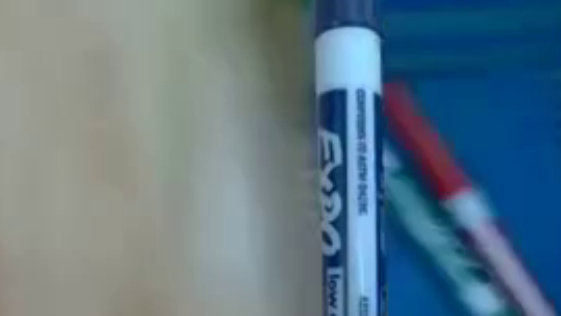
**Question:** Report the depth value at point x=524, y=285. Reply in plain English.
**Answer:** Approximately 22.5 cm.

**Question:** delta depth point x=310, y=53 vs the blue-capped marker at pixel x=343, y=181? Reply in plain English.
**Answer:** 12.9 cm behind.

**Question:** So how far away from us is point x=115, y=265 in this picture? Reply in plain English.
**Answer:** 21.0 cm, roughly.

**Question:** Compute the depth of point x=418, y=82 in camera coordinates. Reply in plain English.
**Answer:** I'd estimate 23.8 cm.

**Question:** Point x=42, y=100 — depth? Reply in plain English.
**Answer:** Depth: 21.4 cm.

**Question:** What's the range from the camera to point x=499, y=200? Reply in plain English.
**Answer:** About 23.9 cm.

**Question:** Based on this photo, what's the distance between the blue-capped marker at pixel x=343, y=181 and point x=310, y=53? Reply in plain English.
**Answer:** That's roughly 13.5 cm.

**Question:** the depth at point x=9, y=48? Reply in plain English.
**Answer:** It's about 21.4 cm away.

